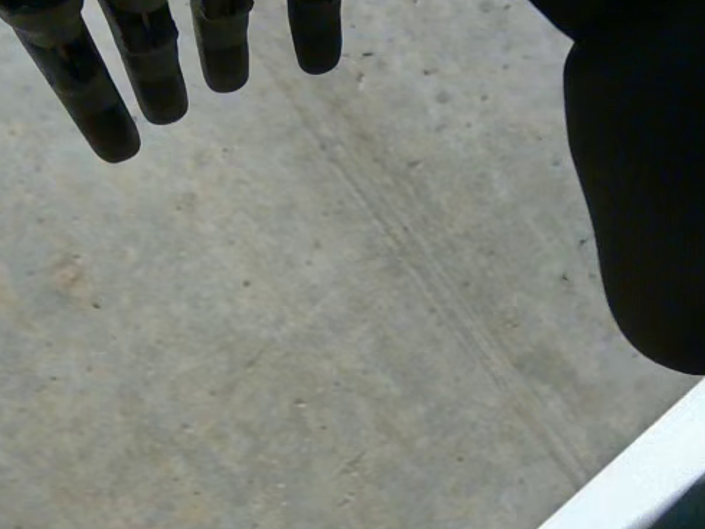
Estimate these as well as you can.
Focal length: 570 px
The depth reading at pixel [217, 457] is 18 inches.
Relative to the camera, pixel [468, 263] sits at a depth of 20 inches.
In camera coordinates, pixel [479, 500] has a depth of 19 inches.
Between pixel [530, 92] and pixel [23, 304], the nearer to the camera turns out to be pixel [23, 304].
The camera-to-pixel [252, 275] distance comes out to 19 inches.
